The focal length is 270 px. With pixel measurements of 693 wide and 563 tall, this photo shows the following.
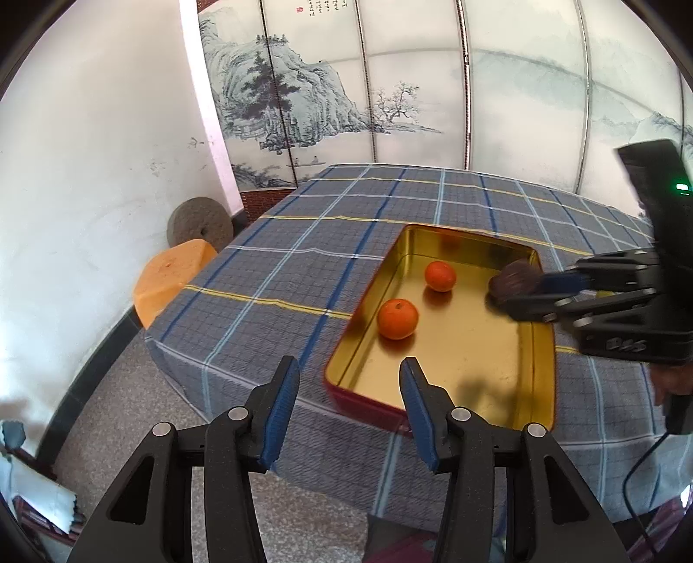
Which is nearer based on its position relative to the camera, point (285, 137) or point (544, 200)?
point (544, 200)

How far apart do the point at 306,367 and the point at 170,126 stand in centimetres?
169.0

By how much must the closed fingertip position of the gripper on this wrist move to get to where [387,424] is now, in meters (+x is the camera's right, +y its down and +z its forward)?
(0.030, 0.064, 0.051)

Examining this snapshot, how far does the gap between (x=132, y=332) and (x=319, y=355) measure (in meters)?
1.57

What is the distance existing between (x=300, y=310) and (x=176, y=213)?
1426mm

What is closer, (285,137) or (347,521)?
(347,521)

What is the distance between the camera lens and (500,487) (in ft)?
0.45

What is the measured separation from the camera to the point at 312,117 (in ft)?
3.78

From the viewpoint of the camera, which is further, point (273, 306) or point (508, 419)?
point (273, 306)

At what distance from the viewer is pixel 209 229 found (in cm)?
148.5

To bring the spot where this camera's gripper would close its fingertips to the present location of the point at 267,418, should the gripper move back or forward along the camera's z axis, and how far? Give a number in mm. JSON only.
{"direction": "back", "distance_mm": 55}

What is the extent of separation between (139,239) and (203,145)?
0.74 metres

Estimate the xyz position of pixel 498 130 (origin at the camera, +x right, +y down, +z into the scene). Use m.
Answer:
(0.565, -0.608, 0.738)

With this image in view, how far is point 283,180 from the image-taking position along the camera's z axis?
1.49m

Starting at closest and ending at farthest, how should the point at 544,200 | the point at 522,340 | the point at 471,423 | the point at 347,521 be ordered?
the point at 471,423, the point at 522,340, the point at 544,200, the point at 347,521

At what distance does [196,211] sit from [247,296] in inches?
55.04

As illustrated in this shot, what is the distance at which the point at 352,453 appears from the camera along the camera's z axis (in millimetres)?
183

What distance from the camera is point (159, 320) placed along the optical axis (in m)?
0.32

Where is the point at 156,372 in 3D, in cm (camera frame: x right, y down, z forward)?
(-93.0, 38.6, 100.6)

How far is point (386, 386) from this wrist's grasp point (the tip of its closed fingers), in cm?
10.9

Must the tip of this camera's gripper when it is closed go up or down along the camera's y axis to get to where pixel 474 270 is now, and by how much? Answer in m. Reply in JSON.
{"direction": "up", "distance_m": 0.065}

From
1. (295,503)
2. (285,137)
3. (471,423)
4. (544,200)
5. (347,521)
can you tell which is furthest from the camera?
(285,137)

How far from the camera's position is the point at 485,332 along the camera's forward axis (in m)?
0.25

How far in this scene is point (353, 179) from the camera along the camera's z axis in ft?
2.04

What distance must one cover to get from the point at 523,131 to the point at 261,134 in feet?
4.41

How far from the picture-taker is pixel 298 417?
0.21 m

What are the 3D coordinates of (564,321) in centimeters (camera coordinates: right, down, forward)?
(12.8, 1.6, 11.8)
